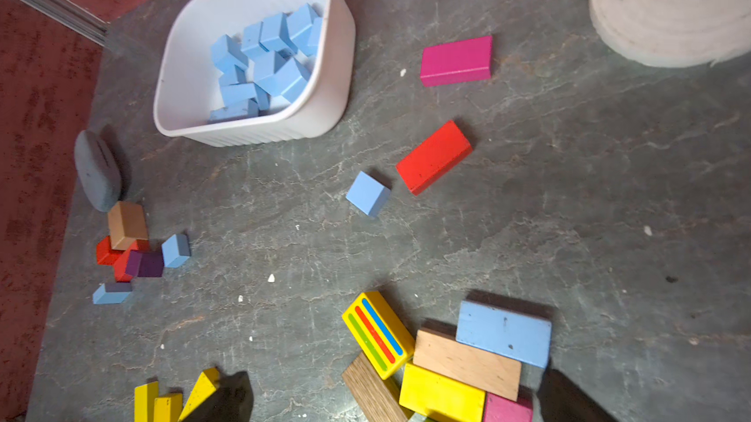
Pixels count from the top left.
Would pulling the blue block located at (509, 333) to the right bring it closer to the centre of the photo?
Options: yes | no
no
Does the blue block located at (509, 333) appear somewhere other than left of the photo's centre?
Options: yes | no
yes
